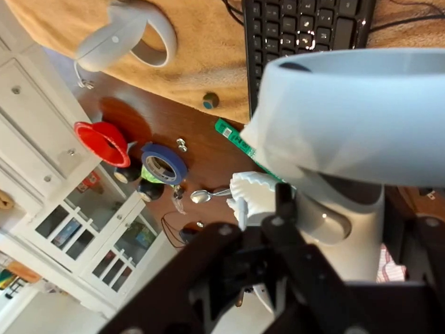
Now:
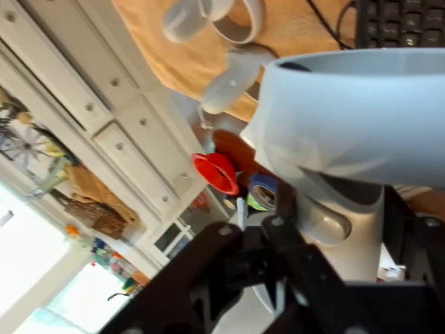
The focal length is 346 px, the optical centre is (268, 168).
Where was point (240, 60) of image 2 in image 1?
[124, 15]
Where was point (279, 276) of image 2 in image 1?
on the gripper
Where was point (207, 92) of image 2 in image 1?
[84, 48]
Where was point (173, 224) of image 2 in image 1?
[58, 207]
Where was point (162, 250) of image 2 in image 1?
[46, 236]
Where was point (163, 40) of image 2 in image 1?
out of view
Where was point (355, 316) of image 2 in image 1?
on the gripper
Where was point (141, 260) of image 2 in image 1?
[19, 248]
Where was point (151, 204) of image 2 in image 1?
[29, 184]
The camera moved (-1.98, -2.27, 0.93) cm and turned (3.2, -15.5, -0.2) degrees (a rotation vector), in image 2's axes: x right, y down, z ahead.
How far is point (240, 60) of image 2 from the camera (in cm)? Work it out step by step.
Match in image 1: (124, 15)
Lens distortion: small
Without the rotation = (124, 15) rotated by (-3.2, 15.5, 0.2) degrees = (227, 47)
Shift in x = 227 − 240 = -13 px
Pixels from centre = 227 − 268 = -41 px
Depth = (focal length × move right − pixels from centre × move ahead) ÷ shift = (346 × (-1.98) − (-41) × 0.93) ÷ (-13) = (-685.08 − (-38.13)) ÷ (-13) = -646.95 ÷ (-13) = 49.8 cm
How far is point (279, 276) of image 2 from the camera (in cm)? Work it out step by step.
Match in image 1: it moves with the camera, so can't triangulate
Depth ≈ 10.2 cm
